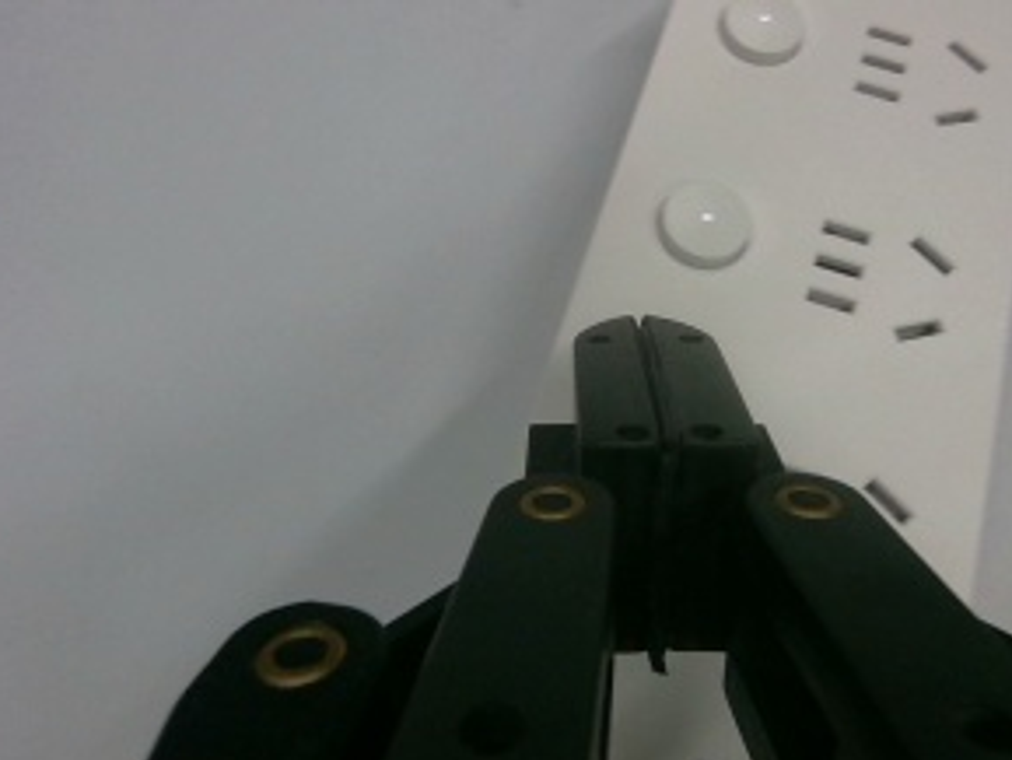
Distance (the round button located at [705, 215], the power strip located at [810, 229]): 0.018 m
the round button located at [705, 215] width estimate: 0.015 m
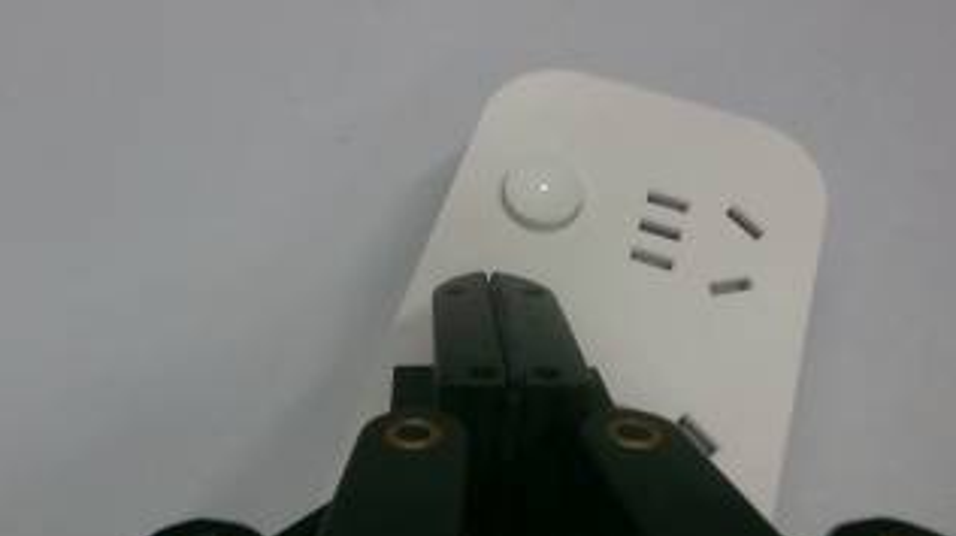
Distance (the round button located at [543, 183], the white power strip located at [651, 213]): 0.021 m
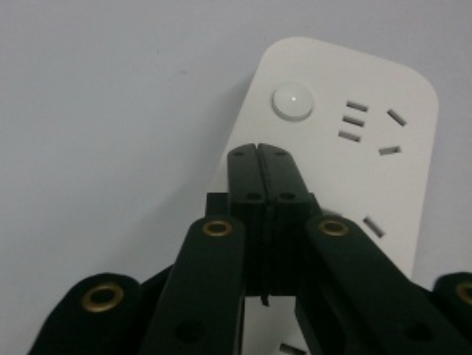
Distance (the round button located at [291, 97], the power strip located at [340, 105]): 0.018 m
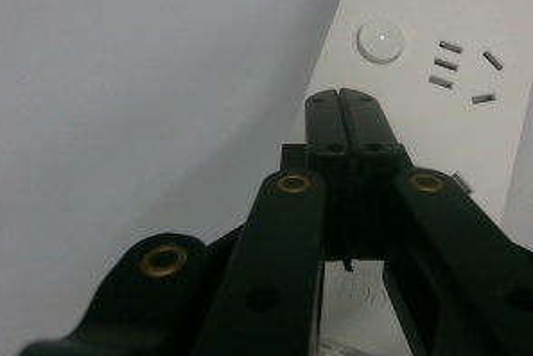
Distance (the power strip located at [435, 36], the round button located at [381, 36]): 0.019 m
